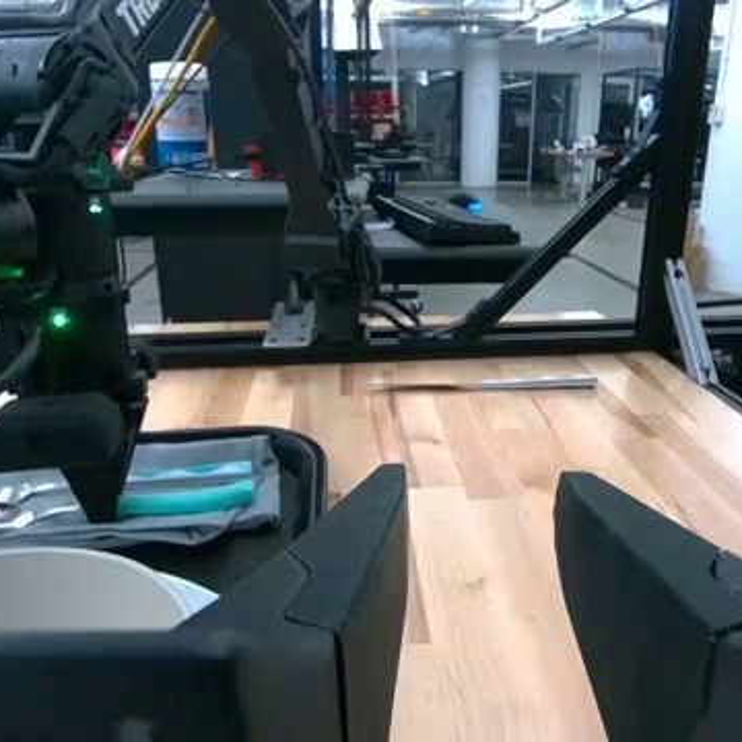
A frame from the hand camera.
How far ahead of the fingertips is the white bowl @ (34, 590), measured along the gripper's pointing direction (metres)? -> Roughly 0.134 m.
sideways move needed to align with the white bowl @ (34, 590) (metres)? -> Left 0.174 m.
